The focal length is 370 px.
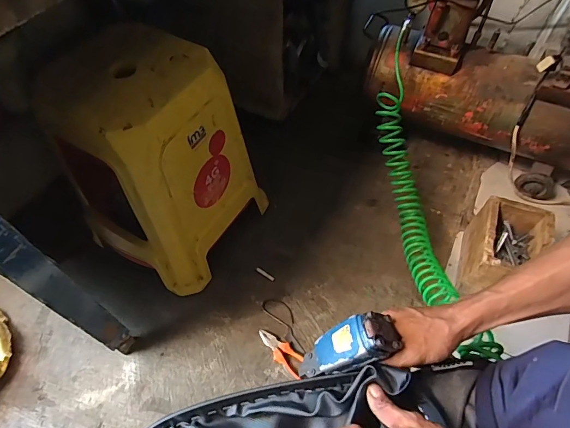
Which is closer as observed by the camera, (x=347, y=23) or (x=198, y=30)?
(x=198, y=30)

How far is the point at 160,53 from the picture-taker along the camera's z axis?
0.674 m

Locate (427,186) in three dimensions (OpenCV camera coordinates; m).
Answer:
(0.424, -0.082, 1.130)

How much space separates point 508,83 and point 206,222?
2.677ft

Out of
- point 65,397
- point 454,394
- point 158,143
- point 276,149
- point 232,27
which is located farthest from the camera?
point 276,149

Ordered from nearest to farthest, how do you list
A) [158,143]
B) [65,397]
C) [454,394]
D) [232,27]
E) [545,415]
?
1. [545,415]
2. [454,394]
3. [158,143]
4. [65,397]
5. [232,27]

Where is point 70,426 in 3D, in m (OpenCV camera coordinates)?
(-0.443, 0.436, 0.760)

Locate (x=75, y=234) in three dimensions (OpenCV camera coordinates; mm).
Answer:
(-565, 55, 995)

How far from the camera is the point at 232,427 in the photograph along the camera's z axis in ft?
1.525

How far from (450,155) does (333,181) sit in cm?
41.1

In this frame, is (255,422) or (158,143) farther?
(158,143)

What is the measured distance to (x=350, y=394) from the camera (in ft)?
1.391

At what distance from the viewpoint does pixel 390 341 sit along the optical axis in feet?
1.350

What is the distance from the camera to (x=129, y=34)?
70.8 cm

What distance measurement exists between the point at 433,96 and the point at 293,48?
41.8 centimetres

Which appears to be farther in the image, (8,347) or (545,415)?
(8,347)

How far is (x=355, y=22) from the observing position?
1245mm

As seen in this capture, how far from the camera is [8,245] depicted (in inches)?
18.32

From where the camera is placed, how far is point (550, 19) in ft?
3.327

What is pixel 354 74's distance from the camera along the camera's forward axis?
1.412 meters

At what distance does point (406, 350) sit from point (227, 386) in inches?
20.23

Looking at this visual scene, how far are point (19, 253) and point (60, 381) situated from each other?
473 millimetres

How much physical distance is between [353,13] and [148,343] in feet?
3.750
